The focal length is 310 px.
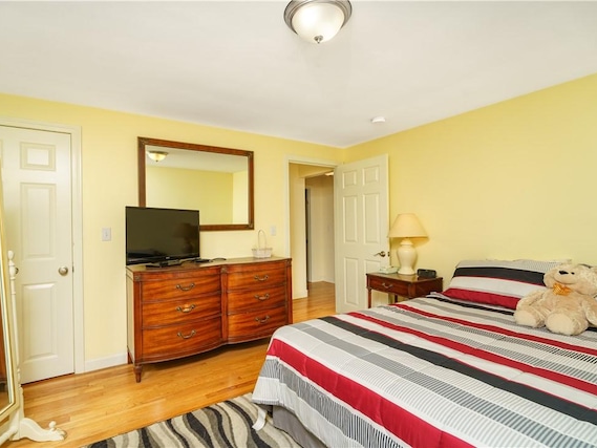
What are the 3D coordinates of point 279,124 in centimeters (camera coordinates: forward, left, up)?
(330, 21, 106)

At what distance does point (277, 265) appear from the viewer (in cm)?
316

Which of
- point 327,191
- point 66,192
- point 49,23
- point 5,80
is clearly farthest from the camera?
point 327,191

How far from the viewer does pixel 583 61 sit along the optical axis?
85.6 inches

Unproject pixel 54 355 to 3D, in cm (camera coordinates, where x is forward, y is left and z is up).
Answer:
(251, 206, -110)

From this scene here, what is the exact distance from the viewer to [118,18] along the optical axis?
1539 mm

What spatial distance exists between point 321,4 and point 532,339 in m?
1.97

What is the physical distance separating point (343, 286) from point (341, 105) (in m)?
2.42

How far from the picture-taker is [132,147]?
112 inches

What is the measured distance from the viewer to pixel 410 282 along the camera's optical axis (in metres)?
2.99

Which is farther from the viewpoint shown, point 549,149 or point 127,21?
point 549,149

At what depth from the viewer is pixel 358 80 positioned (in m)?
2.32

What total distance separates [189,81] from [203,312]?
1.89 meters

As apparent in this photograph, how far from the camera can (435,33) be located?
69.7 inches

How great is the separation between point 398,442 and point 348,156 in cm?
373

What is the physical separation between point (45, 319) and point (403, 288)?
319 cm

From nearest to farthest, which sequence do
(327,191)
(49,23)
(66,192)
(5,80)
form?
(49,23) < (5,80) < (66,192) < (327,191)

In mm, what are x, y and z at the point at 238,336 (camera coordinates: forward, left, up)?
(2896, 568, -1057)

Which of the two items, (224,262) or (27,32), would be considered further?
(224,262)

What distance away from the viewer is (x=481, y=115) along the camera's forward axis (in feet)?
9.75

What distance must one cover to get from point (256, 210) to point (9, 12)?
252cm

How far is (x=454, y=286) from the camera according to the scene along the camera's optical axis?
2593 millimetres

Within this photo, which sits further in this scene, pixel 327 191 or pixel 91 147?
pixel 327 191
